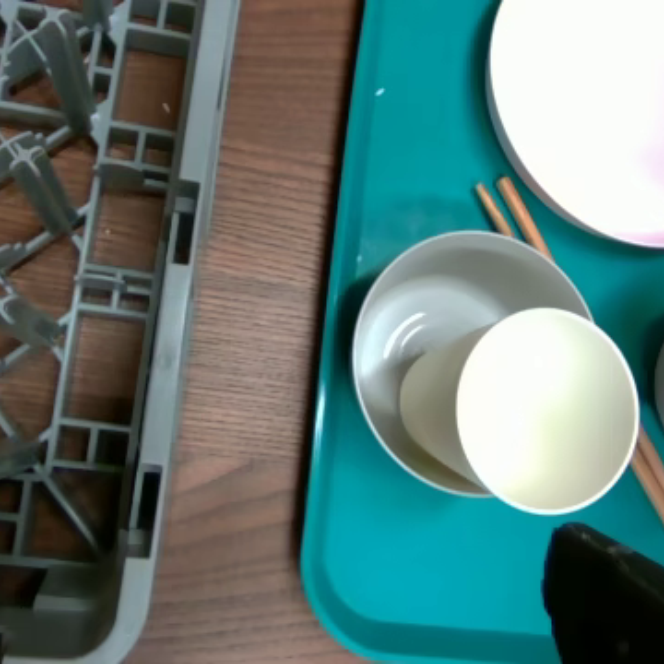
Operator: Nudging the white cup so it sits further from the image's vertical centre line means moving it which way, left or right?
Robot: right
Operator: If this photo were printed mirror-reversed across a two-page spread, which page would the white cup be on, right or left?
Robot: left
